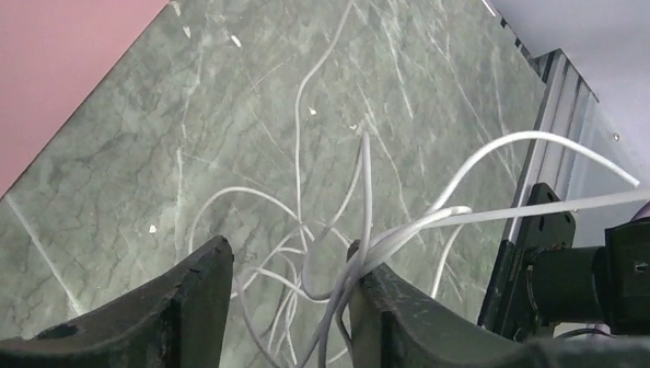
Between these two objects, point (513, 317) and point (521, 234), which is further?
point (521, 234)

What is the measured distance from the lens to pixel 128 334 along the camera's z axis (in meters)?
0.07

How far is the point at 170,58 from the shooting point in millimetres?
265

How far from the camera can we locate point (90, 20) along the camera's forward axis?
240 millimetres

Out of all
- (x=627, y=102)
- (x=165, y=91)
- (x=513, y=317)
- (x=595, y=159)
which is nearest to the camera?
(x=165, y=91)

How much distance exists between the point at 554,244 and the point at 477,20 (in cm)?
22.8

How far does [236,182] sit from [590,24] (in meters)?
0.46

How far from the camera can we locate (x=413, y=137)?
0.38 meters

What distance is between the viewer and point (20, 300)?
0.20 meters

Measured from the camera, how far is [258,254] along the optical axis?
0.900 feet

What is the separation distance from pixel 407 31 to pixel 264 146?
184mm

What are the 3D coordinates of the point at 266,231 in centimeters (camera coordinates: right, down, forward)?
(-3.5, 2.8, 28.0)

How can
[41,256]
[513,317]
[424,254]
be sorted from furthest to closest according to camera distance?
[513,317], [424,254], [41,256]

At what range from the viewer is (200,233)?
25.5cm

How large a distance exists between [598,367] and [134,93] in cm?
25.4

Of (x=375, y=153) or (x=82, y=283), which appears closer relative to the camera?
(x=82, y=283)

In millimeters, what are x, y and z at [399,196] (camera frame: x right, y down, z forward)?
(56, 9, 355)

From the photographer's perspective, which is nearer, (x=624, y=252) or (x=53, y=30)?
(x=53, y=30)

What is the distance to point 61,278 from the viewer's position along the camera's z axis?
0.689 feet

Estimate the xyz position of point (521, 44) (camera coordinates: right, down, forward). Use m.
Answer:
(0.225, -0.160, 0.551)

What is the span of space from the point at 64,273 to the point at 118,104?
0.09 m

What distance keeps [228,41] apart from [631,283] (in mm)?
315

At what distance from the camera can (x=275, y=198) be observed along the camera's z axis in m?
0.29
